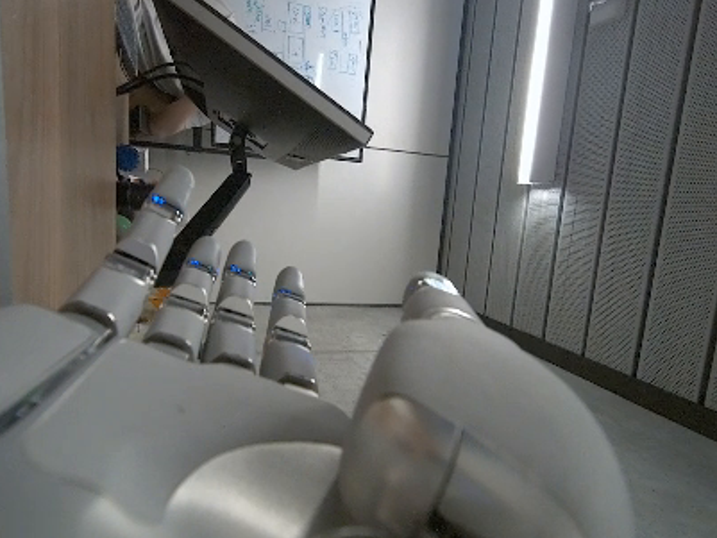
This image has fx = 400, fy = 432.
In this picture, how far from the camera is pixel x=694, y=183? Close to 1.35 meters.
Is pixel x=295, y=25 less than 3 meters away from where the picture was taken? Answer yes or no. yes
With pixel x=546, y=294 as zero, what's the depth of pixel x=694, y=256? Around -0.51 meters, I think.
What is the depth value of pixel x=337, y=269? Depth: 2.37 meters.
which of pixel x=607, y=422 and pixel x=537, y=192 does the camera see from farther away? Pixel x=537, y=192 is deeper.
